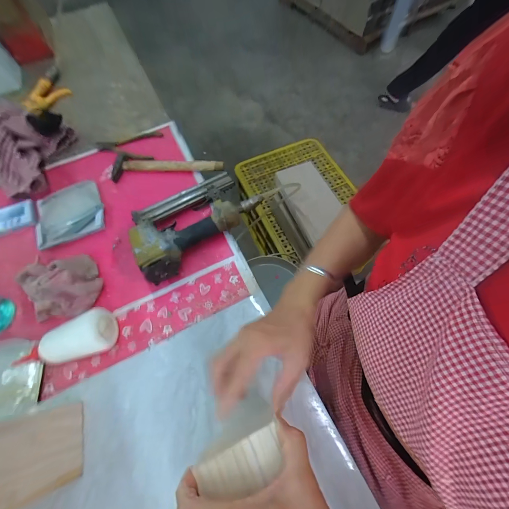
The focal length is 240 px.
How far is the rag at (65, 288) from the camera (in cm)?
41.8
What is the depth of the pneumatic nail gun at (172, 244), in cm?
45.8
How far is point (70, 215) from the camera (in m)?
0.484
